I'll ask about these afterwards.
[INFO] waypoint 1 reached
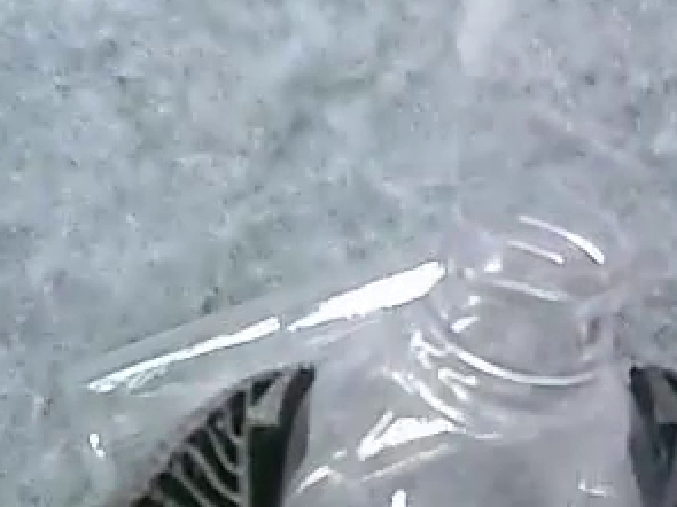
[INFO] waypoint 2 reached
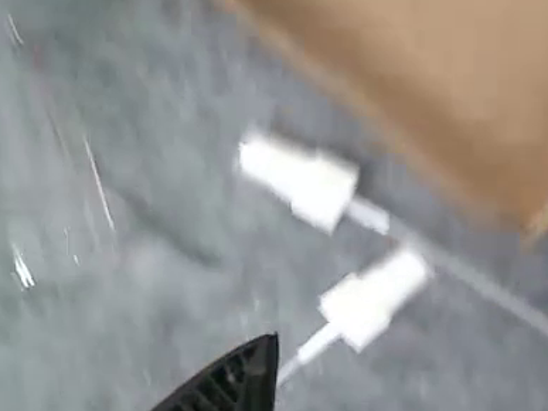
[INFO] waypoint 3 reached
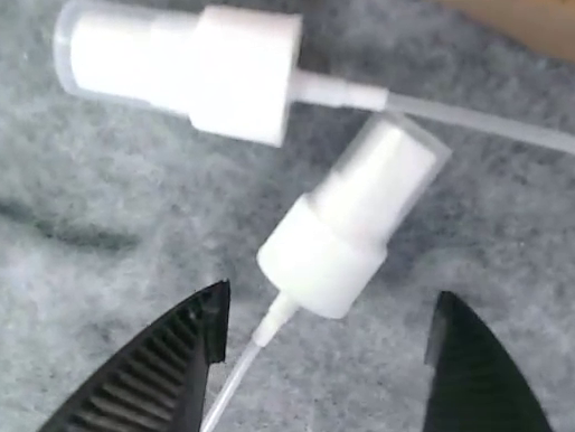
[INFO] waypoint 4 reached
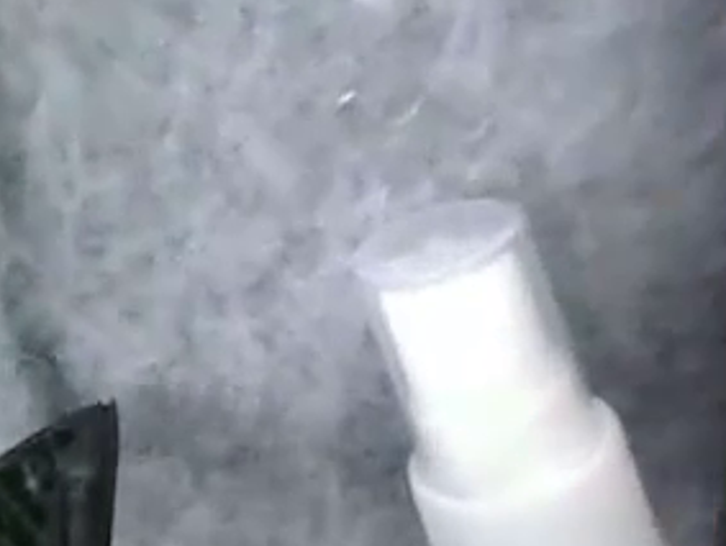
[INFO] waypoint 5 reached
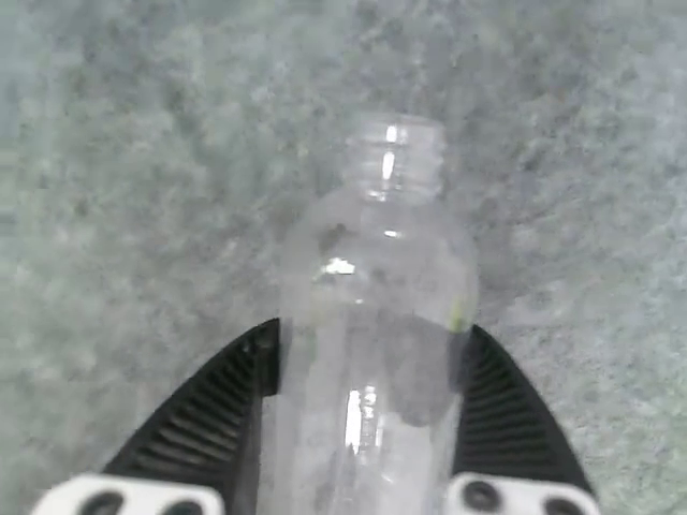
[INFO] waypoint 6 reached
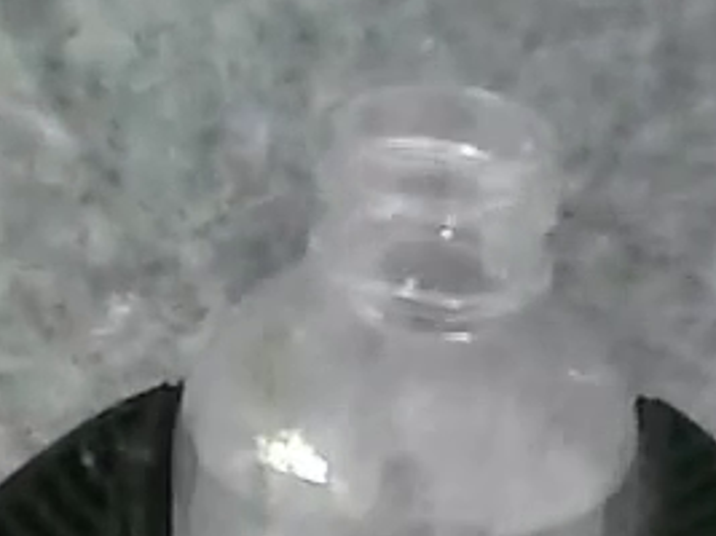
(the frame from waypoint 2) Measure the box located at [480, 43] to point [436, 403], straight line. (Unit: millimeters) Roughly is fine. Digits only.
138
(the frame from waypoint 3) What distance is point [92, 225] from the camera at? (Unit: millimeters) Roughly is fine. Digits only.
126
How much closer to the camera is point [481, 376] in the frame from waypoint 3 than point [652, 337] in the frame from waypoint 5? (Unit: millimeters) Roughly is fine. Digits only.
63
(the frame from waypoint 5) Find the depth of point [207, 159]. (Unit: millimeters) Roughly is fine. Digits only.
126
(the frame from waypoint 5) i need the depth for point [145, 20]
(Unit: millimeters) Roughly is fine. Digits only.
116
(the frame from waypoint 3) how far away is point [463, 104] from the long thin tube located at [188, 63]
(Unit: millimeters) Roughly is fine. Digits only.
60
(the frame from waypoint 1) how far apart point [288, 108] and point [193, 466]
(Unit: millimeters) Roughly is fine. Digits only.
172
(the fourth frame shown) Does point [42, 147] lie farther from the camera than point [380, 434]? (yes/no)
no
